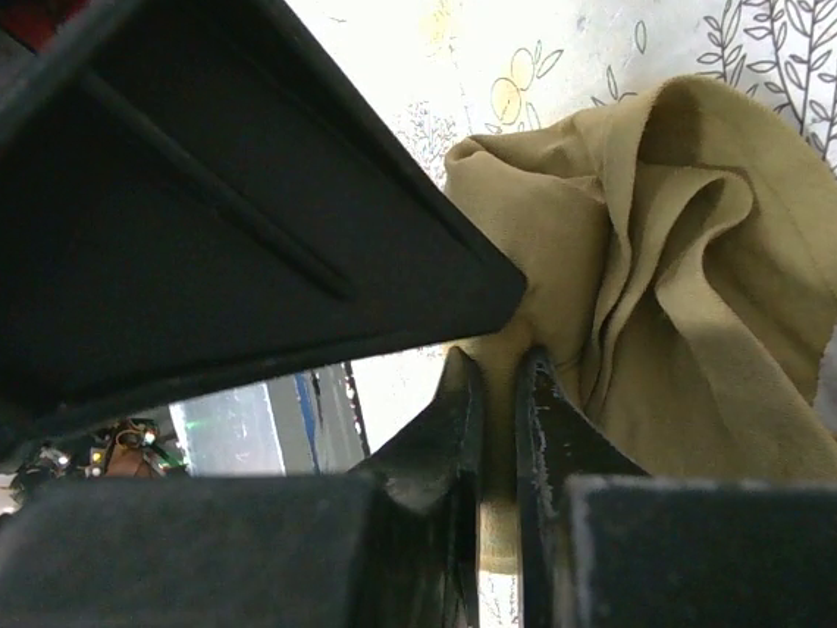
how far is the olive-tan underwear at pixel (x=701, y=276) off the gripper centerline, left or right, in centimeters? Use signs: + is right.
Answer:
+3.5
